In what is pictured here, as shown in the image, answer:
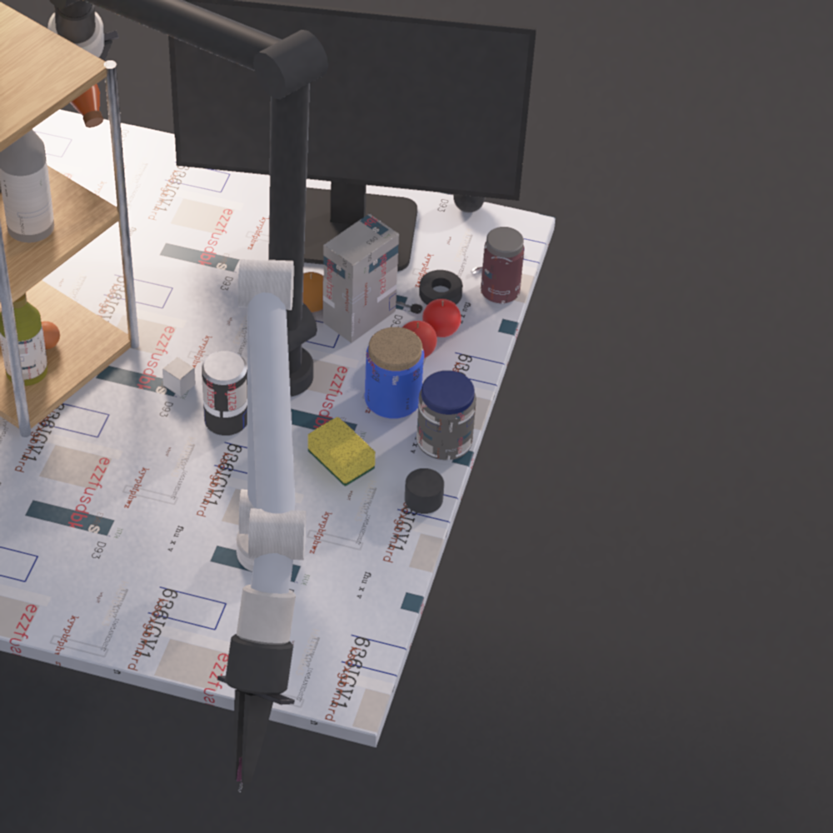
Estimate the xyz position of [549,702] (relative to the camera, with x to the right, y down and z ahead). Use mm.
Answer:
(225, 485, 3664)

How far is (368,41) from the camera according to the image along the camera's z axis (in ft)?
10.501

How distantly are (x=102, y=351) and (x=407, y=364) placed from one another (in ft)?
1.588

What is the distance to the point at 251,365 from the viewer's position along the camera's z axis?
2743 mm

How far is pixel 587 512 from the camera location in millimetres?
3942

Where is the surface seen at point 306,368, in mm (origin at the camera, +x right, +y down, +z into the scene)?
(-165, -72, 3249)

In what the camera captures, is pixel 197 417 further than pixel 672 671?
No

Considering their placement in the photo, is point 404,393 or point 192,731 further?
point 192,731

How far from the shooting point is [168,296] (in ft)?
11.112

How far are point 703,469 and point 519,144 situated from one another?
3.113ft

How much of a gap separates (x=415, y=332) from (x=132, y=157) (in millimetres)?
643

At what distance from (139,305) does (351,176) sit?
1.280 ft

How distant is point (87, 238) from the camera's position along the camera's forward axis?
306.8cm

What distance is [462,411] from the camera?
3111 mm

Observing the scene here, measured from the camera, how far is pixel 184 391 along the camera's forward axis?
3.249 metres

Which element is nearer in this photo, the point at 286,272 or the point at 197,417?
the point at 286,272

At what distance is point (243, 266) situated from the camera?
2.765 m
